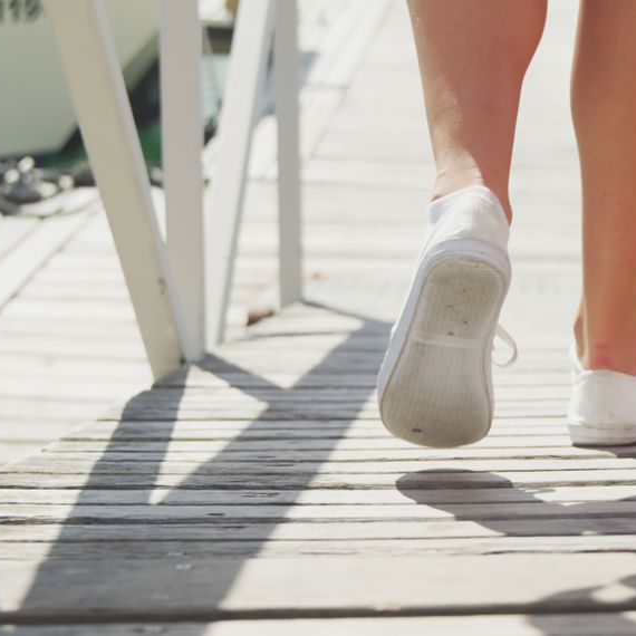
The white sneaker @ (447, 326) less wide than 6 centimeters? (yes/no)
No.

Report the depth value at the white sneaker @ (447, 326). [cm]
154 centimeters.

